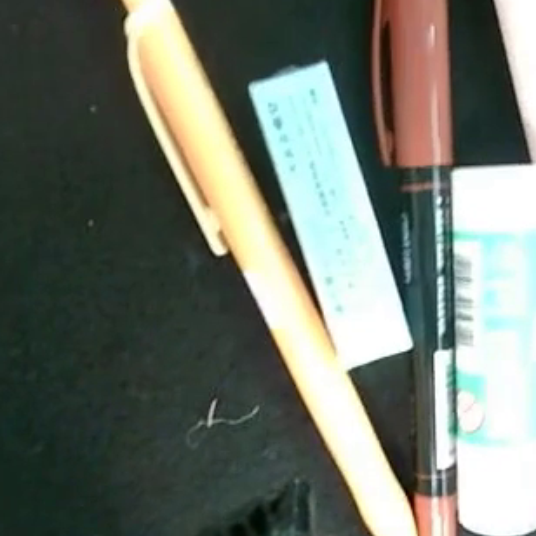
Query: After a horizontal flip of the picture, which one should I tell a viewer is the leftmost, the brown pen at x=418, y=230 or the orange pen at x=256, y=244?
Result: the brown pen
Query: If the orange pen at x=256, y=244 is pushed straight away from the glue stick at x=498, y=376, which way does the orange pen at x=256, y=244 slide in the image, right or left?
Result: left
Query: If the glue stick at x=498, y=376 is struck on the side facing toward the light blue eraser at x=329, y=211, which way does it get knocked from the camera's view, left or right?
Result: right
